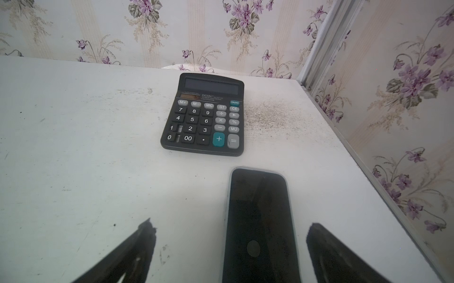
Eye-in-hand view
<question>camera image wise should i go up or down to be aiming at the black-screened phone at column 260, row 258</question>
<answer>Down.</answer>
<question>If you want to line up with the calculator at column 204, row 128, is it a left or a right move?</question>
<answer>Left.</answer>
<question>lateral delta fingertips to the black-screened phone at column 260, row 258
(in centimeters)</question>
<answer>3.0 cm right.</answer>
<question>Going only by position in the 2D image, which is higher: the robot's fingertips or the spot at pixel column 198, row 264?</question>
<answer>The robot's fingertips.</answer>
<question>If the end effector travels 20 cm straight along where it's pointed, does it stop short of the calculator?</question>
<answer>No.</answer>
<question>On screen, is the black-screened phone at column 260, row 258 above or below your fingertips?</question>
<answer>Below.</answer>
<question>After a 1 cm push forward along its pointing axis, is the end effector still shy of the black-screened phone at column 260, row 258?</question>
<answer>Yes.</answer>
